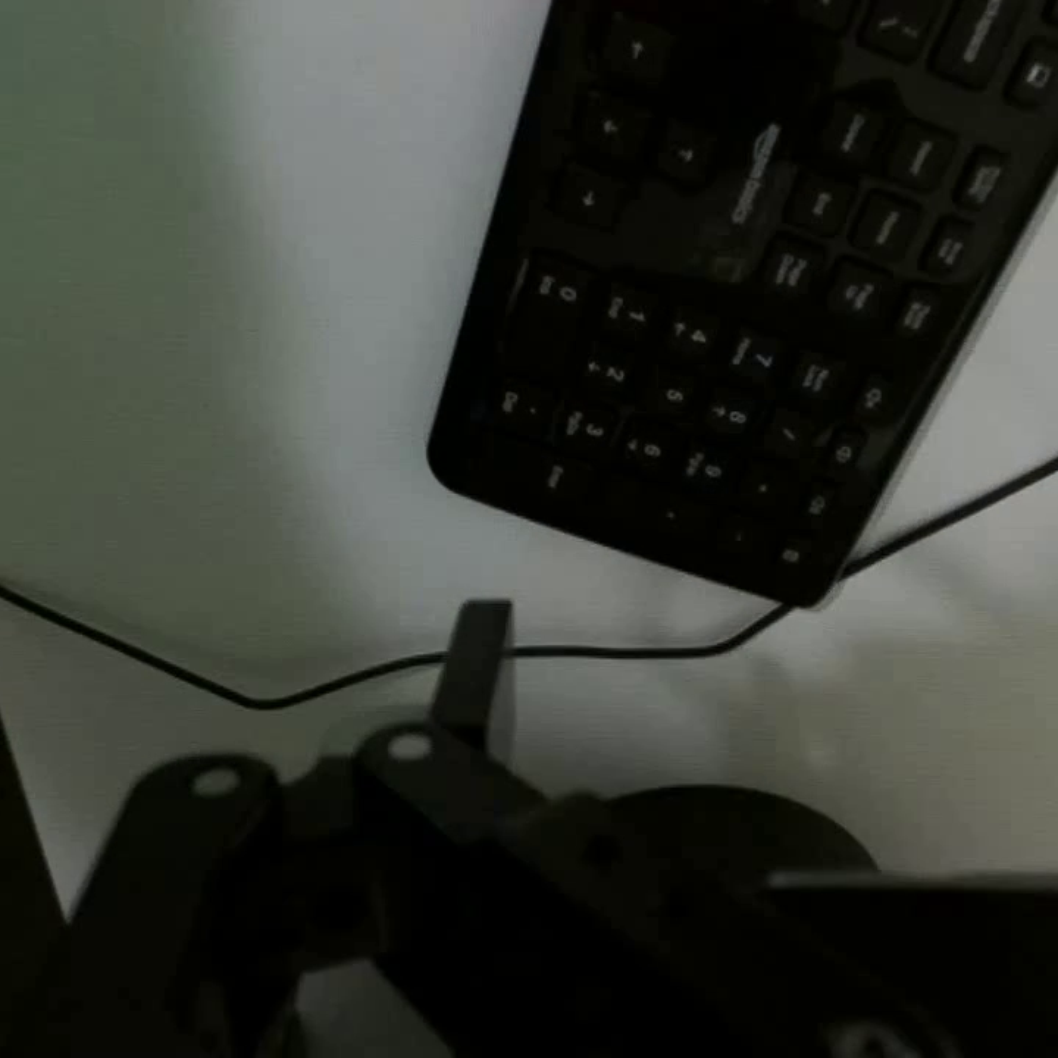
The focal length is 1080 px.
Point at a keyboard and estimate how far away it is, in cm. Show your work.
Location: (786, 156)
Edge pixels: (510, 156), (984, 307)
Size in pixels = √((984 − 510)² + (307 − 156)²) = 497 px
Physical size ≈ 13.6 cm
Depth = focal length × physical size / size in pixels = 1080 × 13.6 / 497 = 29.6 cm
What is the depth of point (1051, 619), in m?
0.379
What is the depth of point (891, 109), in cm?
27.2
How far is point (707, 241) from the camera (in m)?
0.293
